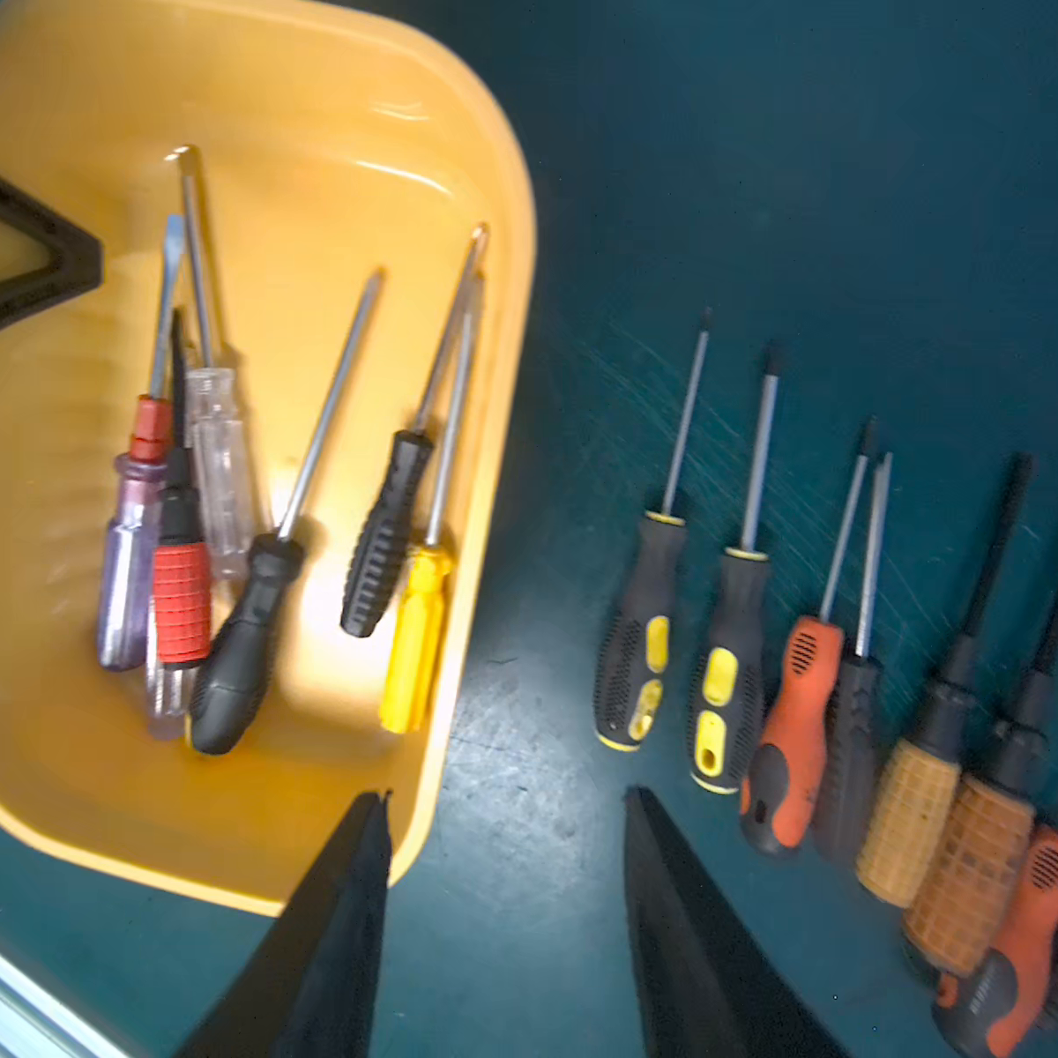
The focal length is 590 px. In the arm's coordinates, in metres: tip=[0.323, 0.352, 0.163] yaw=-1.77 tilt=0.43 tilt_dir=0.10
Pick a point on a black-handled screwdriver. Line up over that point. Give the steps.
Black-handled screwdriver: pixel (383, 541)
Where the gripper would land: (540, 625)
Offset right in the image ≈ -0.058 m
Offset up in the image ≈ 0.033 m
Image right, in the arm's axes = (cos(yaw), sin(yaw)) = (cos(-1.77), sin(-1.77)) = (-0.198, -0.980)
Image up, in the arm's axes = (-sin(yaw), cos(yaw)) = (0.980, -0.198)
Move = offset right × image right + offset up × image up = -0.058 × (-0.198, -0.980) + 0.033 × (0.980, -0.198) = (0.044, 0.050) m
Target = tip + move = (0.323, 0.352) + (0.044, 0.050) = (0.367, 0.402) m
Distance to move = √(0.044² + 0.050²) = 0.067 m
Lined up to begin with (within 0.02 m)? 0.067 ≥ 0.02, so no
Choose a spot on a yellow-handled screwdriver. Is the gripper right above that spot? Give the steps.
Yellow-handled screwdriver: pixel (418, 629)
Where the gripper would land: (540, 625)
Offset right in the image ≈ -0.044 m
Offset up in the image ≈ 0.002 m
Image right, in the arm's axes = (cos(yaw), sin(yaw)) = (cos(-1.77), sin(-1.77)) = (-0.198, -0.980)
Image up, in the arm's axes = (-sin(yaw), cos(yaw)) = (0.980, -0.198)
Move = offset right × image right + offset up × image up = -0.044 × (-0.198, -0.980) + 0.002 × (0.980, -0.198) = (0.011, 0.043) m
Target = tip + move = (0.323, 0.352) + (0.011, 0.043) = (0.334, 0.395) m
Distance to move = √(0.011² + 0.043²) = 0.044 m
Lined up (within 0.02 m)? 0.044 ≥ 0.02, so no
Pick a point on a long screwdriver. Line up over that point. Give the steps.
Long screwdriver: pixel (988, 1008)
Where the gripper would land: (540, 625)
Offset right in the image ≈ 0.163 m
Offset up in the image ≈ -0.119 m
Image right, in the arm's axes = (cos(yaw), sin(yaw)) = (cos(-1.77), sin(-1.77)) = (-0.198, -0.980)
Image up, in the arm's axes = (-sin(yaw), cos(yaw)) = (0.980, -0.198)
Move = offset right × image right + offset up × image up = 0.163 × (-0.198, -0.980) + (-0.119) × (0.980, -0.198) = (-0.149, -0.136) m
Target = tip + move = (0.323, 0.352) + (-0.149, -0.136) = (0.174, 0.216) m
Distance to move = √((-0.149)² + (-0.136)²) = 0.202 m
Lined up to begin with (within 0.02 m)? 0.202 ≥ 0.02, so no
